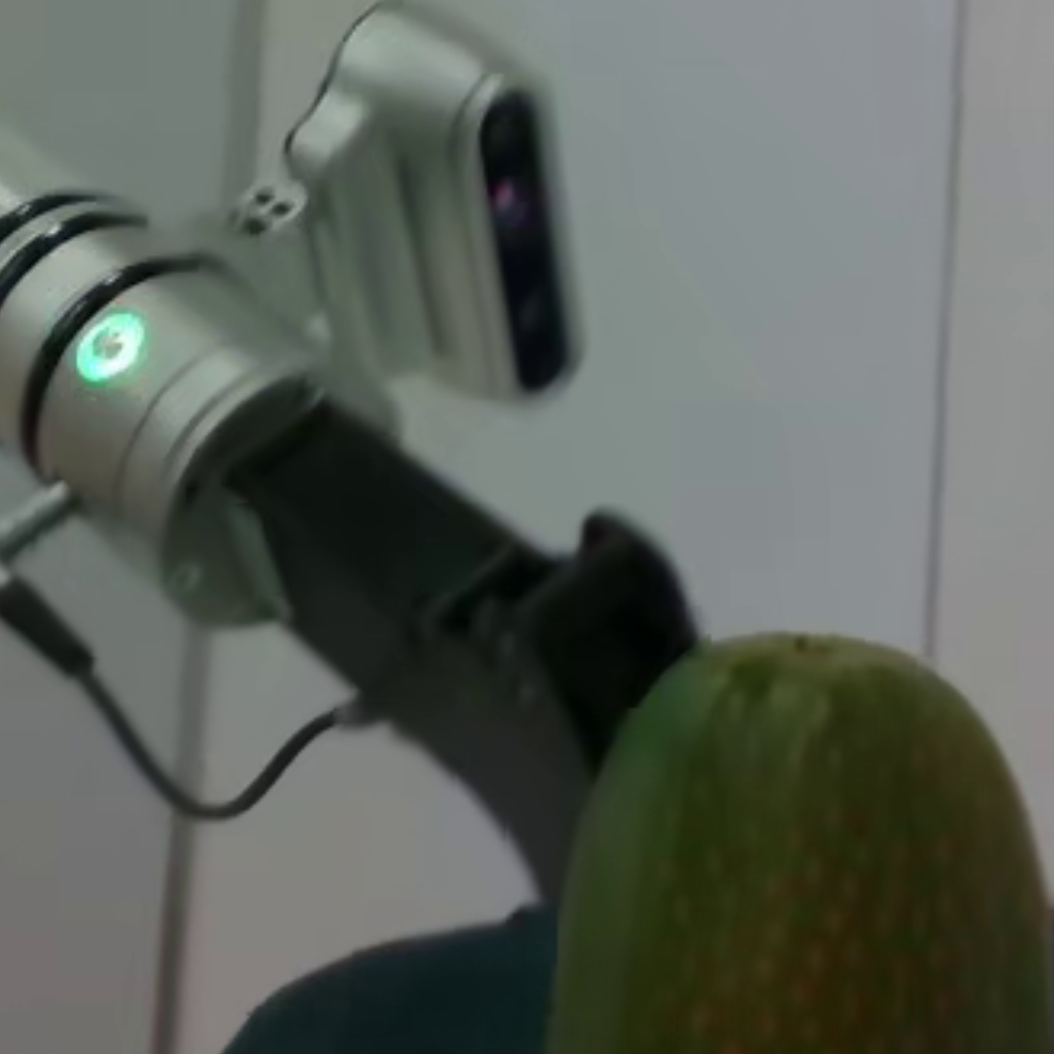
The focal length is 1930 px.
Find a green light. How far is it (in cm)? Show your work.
Pixel: (110, 347)
Edge pixels: (82, 377), (139, 320)
Apparent span = sqrt((139 - 82)^2 + (377 - 320)^2) = 81 px
True span ≈ 1.6 cm
Depth = focal length * true span / apparent span = 1930 * 1.6 / 81 = 38.1 cm
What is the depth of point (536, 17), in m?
0.888
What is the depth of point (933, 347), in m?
0.631
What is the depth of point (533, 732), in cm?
32.4
